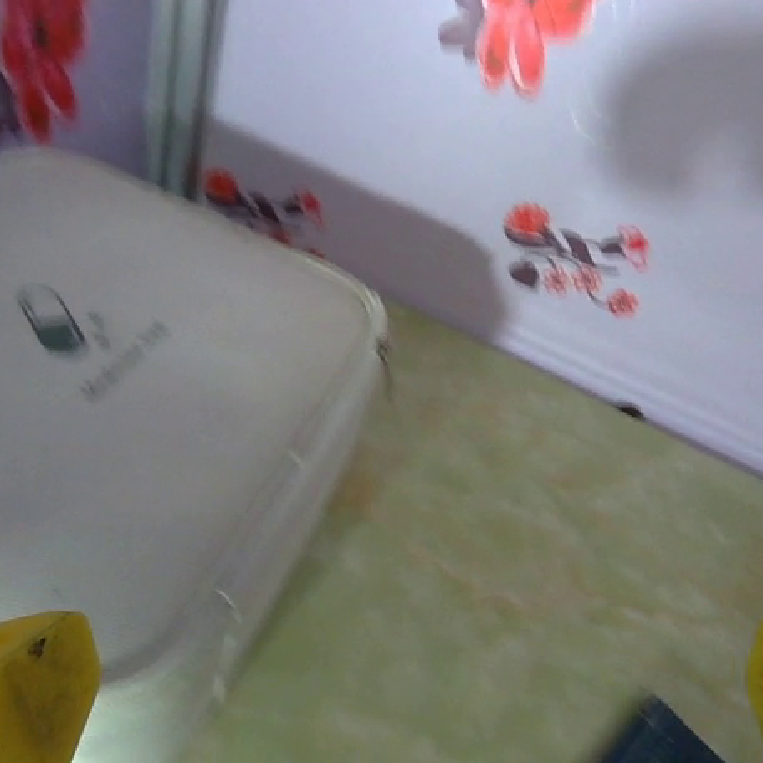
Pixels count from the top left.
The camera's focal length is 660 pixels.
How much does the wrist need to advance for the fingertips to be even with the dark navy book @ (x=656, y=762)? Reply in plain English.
Counting only the direction the gripper points, the dark navy book @ (x=656, y=762) is ahead of the jaw tips by 12.7 centimetres.
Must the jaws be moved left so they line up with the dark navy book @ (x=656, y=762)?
nope
